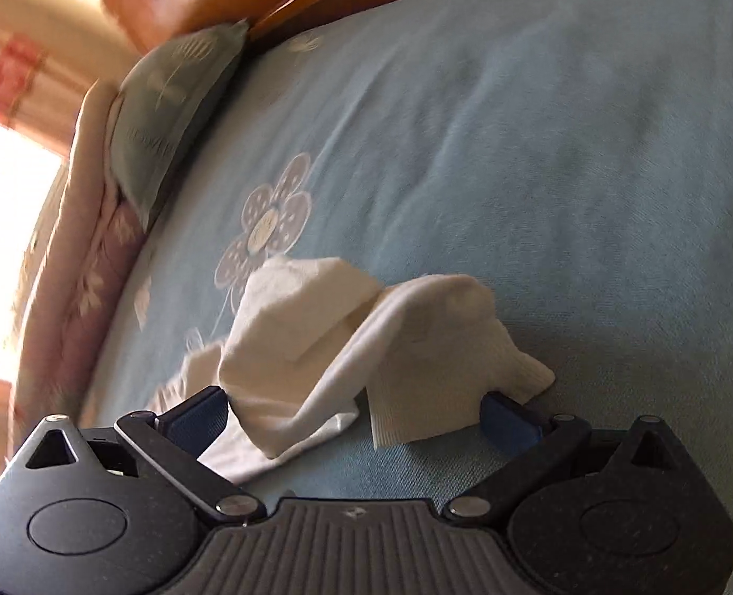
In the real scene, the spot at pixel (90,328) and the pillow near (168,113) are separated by 53.5 centimeters, point to point.
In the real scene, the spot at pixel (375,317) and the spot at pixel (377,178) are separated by 16.2 centimeters, point to point.
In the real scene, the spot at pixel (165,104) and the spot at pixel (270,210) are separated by 47.0 centimeters, point to point.
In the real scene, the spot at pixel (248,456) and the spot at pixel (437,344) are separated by 16.5 centimeters, point to point.
